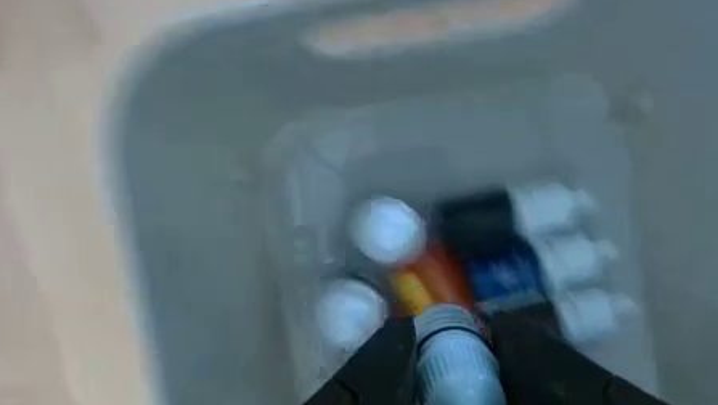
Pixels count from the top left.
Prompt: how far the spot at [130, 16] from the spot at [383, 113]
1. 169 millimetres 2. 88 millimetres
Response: 2

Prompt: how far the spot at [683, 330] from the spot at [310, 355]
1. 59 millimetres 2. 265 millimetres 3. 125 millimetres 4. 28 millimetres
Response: 3

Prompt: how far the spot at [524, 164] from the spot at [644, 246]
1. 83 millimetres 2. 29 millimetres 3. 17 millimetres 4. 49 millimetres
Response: 4

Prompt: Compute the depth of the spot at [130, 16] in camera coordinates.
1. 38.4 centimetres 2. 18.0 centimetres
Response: 2

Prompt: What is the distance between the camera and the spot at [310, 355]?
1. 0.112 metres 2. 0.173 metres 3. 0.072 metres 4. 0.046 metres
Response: 2

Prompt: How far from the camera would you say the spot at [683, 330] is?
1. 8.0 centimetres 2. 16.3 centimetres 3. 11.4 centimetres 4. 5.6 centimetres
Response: 2

